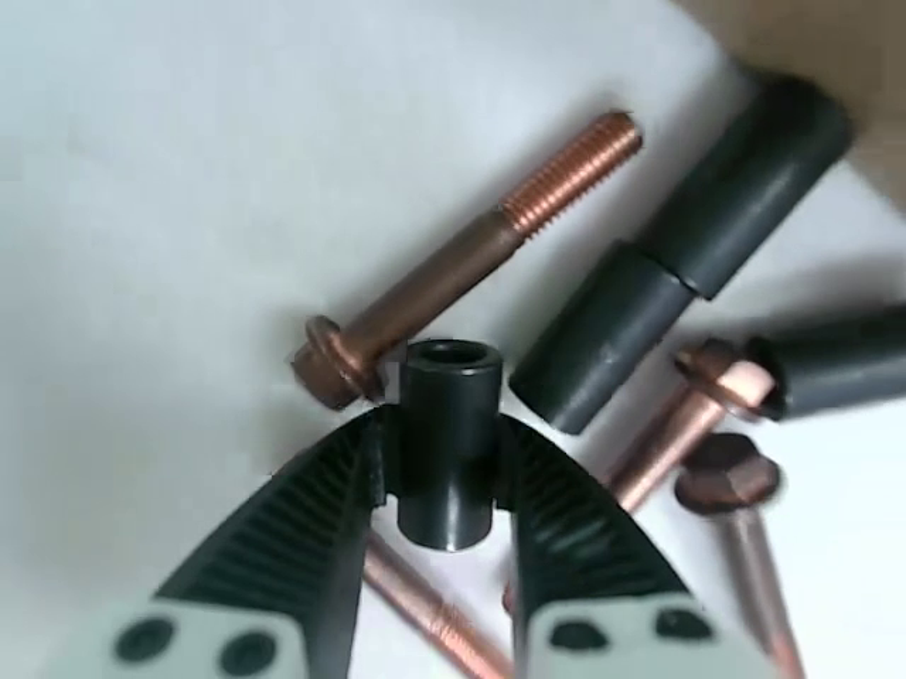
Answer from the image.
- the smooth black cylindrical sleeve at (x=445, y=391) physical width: 0.018 meters
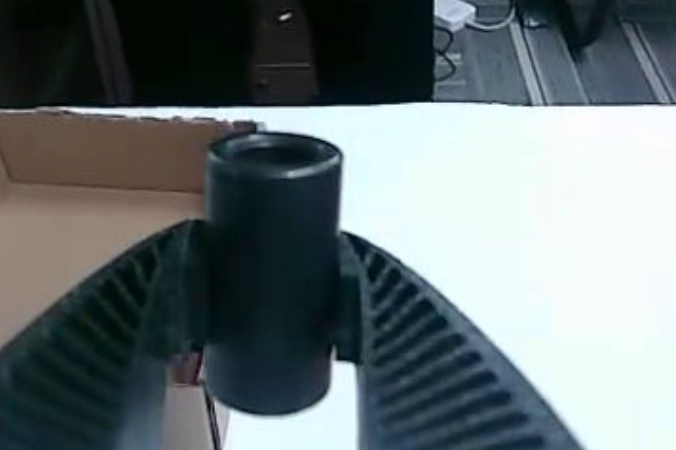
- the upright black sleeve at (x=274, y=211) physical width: 0.020 meters
